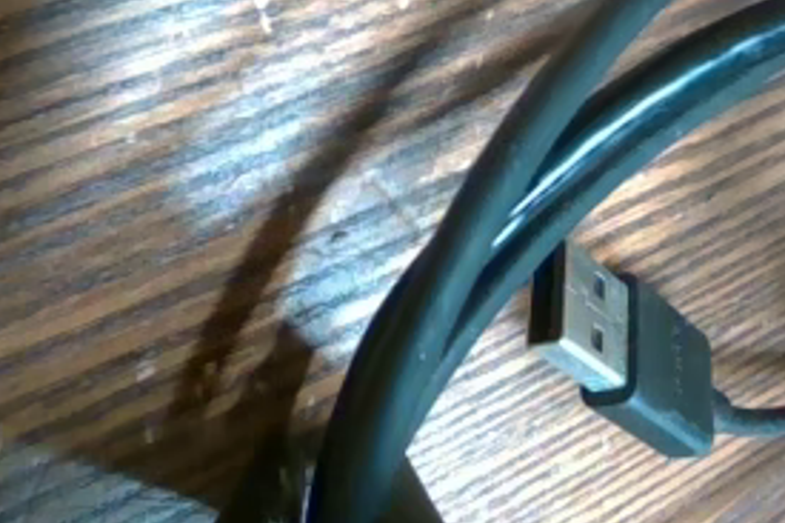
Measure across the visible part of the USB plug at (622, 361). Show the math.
Real size ≈ 1.5 cm
Edges: (592, 408), (663, 301)
Size in the image = √((663 - 592)² + (408 - 301)²) = 128 px
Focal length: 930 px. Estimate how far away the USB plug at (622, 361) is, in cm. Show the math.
Distance = focal length · real size / size in the image = 930 · 1.5 / 128 = 10.9 cm
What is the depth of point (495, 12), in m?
0.09
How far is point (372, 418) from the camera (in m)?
0.08
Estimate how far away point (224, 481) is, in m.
0.09
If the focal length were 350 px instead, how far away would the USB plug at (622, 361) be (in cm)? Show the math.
Distance = focal length · real size / size in the image = 350 · 1.5 / 128 = 4.1 cm
